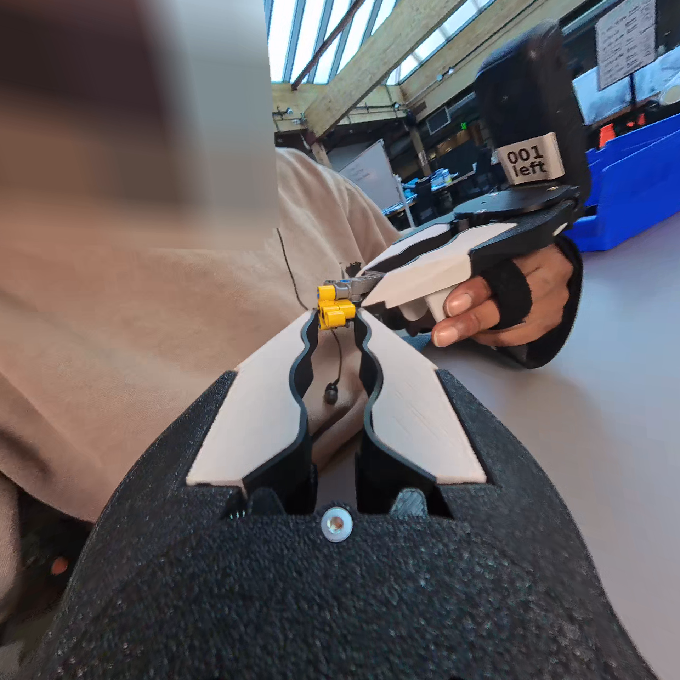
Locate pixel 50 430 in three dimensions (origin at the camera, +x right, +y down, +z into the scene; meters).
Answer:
(-0.173, 0.054, 0.170)

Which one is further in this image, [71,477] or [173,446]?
[71,477]

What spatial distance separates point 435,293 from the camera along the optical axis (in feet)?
0.56

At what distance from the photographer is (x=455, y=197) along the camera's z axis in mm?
4557

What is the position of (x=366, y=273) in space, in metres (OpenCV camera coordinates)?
(0.016, -0.042, 0.181)

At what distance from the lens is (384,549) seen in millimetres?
48

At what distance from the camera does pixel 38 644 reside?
177 millimetres

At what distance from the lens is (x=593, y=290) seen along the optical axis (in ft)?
1.02

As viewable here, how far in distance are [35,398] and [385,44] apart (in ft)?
21.07

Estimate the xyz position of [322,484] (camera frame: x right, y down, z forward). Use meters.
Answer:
(-0.015, 0.119, 0.236)

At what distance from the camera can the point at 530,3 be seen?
484.6 cm

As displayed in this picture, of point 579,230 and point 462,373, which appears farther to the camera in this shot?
point 579,230

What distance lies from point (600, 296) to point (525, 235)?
221 millimetres

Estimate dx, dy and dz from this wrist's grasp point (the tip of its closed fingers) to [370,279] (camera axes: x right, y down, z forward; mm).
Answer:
(18, -20, 10)

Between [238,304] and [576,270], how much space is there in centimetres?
24.3

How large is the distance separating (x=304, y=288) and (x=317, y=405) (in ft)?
0.34

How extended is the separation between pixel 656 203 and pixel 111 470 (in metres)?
0.63

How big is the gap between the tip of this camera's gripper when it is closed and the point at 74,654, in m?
0.13

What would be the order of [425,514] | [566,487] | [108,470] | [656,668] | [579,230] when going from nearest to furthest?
[425,514] → [656,668] → [566,487] → [108,470] → [579,230]

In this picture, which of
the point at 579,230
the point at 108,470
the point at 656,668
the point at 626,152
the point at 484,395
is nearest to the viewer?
the point at 656,668

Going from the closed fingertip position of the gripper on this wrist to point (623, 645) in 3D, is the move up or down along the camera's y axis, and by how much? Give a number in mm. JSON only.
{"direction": "down", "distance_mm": 59}

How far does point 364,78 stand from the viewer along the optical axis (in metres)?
4.76

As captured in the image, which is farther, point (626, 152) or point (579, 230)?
point (626, 152)

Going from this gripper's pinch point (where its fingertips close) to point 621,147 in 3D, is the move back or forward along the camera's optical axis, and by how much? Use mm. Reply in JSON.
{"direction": "forward", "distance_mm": 371}

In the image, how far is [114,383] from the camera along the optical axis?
17.4 cm

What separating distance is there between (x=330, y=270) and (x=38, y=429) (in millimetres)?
243

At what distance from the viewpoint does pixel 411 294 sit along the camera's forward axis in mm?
159
